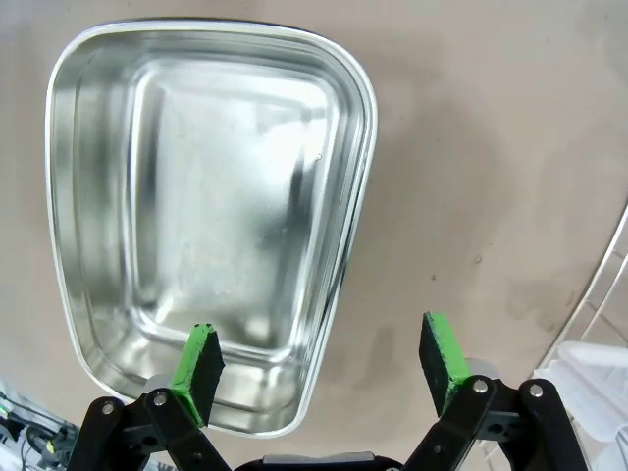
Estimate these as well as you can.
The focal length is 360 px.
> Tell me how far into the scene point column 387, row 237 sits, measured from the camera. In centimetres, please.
17.9 cm
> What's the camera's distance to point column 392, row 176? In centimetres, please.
16.6 cm
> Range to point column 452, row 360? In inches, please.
4.1 in
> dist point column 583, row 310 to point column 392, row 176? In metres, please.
0.164 m
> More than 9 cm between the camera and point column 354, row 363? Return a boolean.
true
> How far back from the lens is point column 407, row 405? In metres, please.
0.229 m
